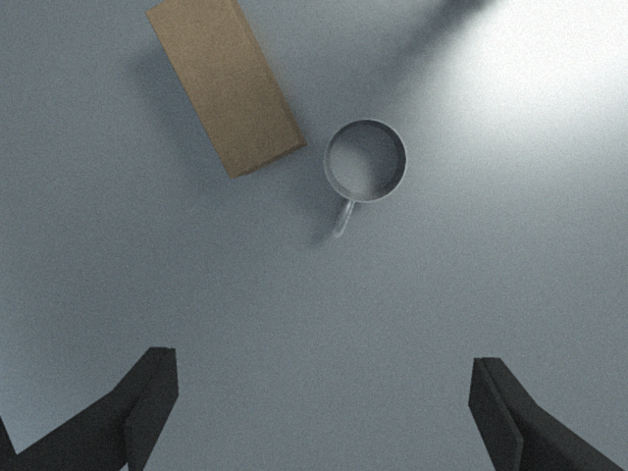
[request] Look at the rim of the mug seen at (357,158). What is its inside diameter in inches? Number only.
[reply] 3
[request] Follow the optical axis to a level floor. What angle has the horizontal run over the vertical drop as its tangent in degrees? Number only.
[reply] 11
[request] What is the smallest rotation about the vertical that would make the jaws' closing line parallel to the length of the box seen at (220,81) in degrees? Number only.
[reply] 62
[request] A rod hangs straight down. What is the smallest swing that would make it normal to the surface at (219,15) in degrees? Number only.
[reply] 0
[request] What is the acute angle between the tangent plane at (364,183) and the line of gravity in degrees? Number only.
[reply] 90
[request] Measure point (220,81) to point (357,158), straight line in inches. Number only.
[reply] 6
